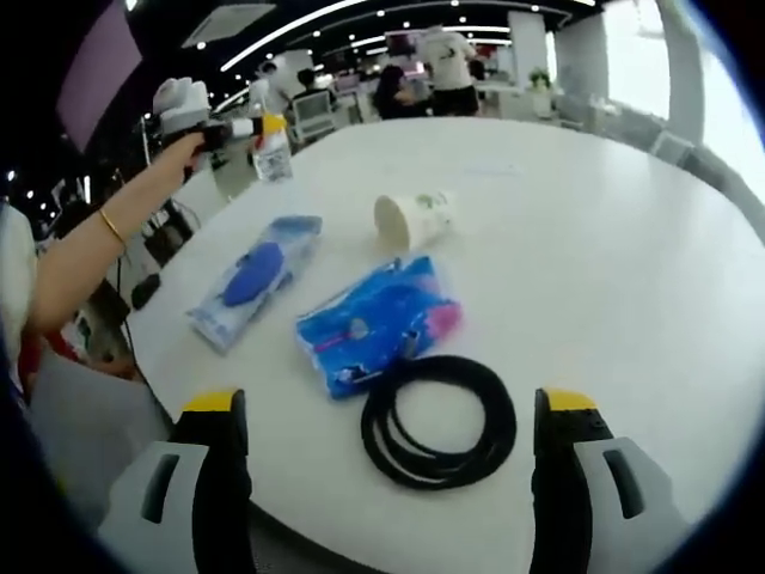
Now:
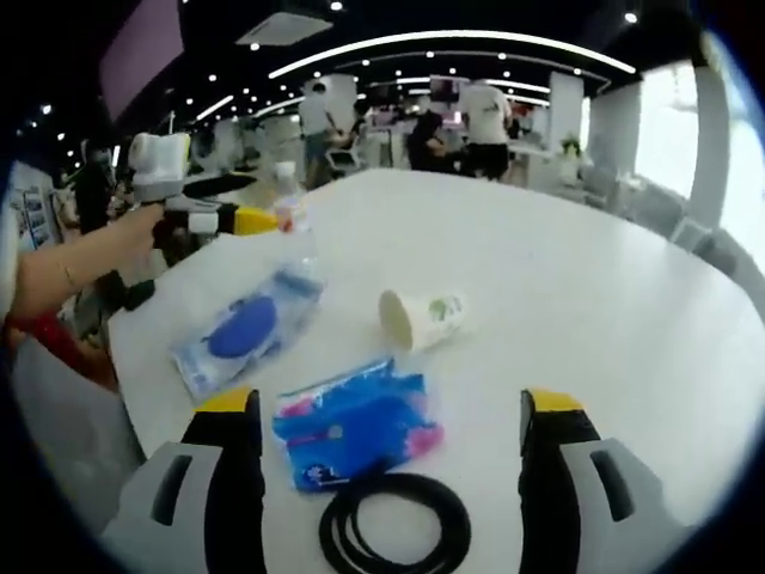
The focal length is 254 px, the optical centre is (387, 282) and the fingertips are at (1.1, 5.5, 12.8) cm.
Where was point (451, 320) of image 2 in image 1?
[440, 210]
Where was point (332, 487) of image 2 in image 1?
[366, 384]
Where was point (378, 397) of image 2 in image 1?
[391, 288]
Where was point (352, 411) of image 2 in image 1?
[370, 305]
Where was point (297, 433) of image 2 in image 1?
[322, 336]
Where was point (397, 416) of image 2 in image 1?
[413, 300]
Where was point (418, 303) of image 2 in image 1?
[408, 199]
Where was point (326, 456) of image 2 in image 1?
[354, 354]
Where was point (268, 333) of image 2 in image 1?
[278, 269]
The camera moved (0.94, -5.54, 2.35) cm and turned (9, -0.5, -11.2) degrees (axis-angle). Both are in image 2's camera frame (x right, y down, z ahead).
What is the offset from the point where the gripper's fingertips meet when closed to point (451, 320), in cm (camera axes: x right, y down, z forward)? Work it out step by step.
Match in image 1: (440, 210)
Lens distortion: too large to triangulate
Depth ≈ 24.5 cm
Right of the camera ≈ 6.4 cm
Down from the camera ≈ 3.8 cm
Offset = (right, down, depth) - fingertips = (6.4, 3.8, 24.5) - (1.1, 5.5, 12.8) = (5.3, -1.7, 11.7) cm
If I closed now, would that point be between the fingertips? no
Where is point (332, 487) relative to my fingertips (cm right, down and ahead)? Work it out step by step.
Match in image 1: (366, 384)
Lens distortion: too large to triangulate
Depth ≈ 14.4 cm
Right of the camera ≈ -4.2 cm
Down from the camera ≈ 15.7 cm
Offset = (right, down, depth) - fingertips = (-4.2, 15.7, 14.4) - (1.1, 5.5, 12.8) = (-5.3, 10.2, 1.6) cm
If I closed now, would that point be between the fingertips? no
